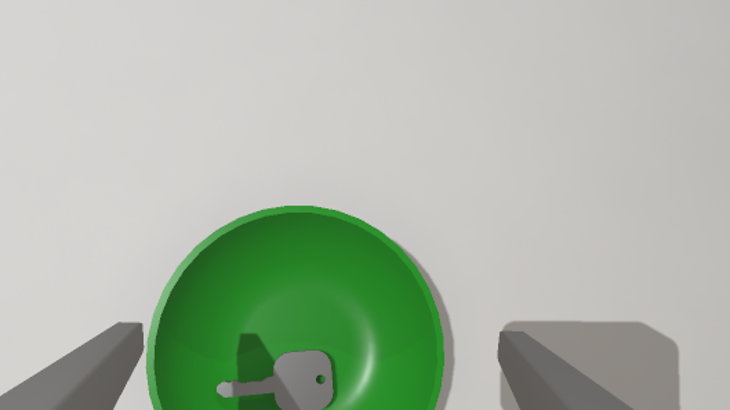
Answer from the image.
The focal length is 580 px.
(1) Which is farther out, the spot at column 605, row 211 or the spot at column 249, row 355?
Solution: spot at column 605, row 211
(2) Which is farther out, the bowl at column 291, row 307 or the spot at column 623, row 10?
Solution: spot at column 623, row 10
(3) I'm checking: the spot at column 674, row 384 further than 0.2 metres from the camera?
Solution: yep
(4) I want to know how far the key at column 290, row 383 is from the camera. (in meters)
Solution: 0.247
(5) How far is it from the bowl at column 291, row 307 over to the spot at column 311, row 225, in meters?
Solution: 0.039
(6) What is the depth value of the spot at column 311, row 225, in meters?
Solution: 0.250
